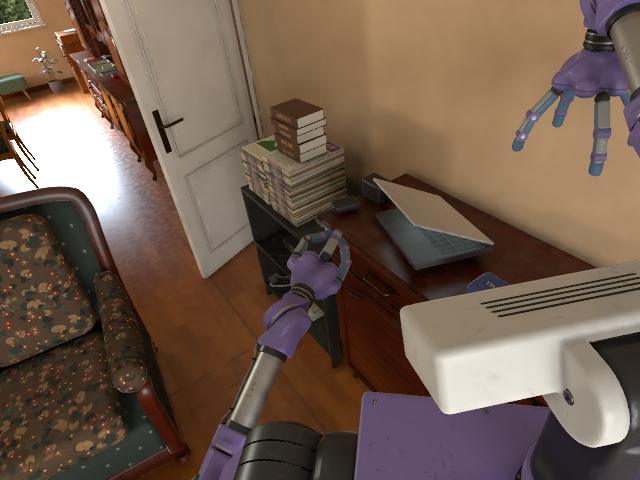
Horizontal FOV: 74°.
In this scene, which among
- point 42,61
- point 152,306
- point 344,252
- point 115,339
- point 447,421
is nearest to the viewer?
point 447,421

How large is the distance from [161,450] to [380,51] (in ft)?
5.846

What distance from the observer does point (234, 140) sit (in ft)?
8.642

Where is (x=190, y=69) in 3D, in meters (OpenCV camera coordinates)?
(-0.680, -0.895, 2.234)

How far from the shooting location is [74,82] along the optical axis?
23.398 feet

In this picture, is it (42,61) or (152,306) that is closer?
(152,306)

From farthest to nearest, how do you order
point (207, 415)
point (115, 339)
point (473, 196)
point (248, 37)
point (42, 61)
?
point (42, 61) > point (248, 37) > point (207, 415) > point (115, 339) > point (473, 196)

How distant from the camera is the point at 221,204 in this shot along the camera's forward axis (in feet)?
8.847

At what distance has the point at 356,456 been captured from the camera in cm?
40.2

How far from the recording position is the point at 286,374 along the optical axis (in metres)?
2.145

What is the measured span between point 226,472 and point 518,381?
0.413m

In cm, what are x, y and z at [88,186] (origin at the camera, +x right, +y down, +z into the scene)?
(-219.3, -50.7, 403.2)

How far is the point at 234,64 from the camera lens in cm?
246.4

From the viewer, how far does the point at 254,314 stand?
2495mm

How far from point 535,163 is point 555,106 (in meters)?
0.171

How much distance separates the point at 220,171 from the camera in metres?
2.610

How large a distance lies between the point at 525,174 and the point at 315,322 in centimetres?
135.1

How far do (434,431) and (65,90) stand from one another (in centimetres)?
805.1

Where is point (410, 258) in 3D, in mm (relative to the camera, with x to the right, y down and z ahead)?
(254, 52, 1195)

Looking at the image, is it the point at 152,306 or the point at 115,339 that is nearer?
the point at 115,339

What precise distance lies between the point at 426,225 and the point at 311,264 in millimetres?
355

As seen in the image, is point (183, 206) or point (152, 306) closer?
point (183, 206)

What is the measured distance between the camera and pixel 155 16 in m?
1.999
